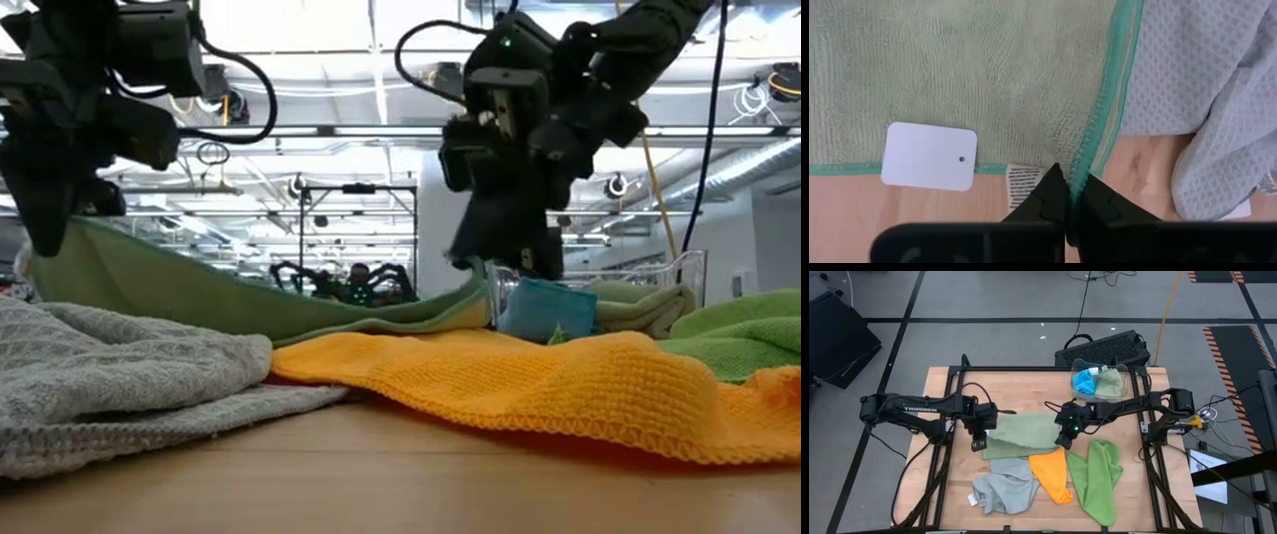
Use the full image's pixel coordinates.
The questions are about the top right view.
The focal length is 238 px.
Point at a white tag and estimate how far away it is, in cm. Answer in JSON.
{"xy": [929, 155], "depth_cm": 15.6}
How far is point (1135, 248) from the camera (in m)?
0.04
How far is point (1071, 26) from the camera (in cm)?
15.6
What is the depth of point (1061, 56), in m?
0.16
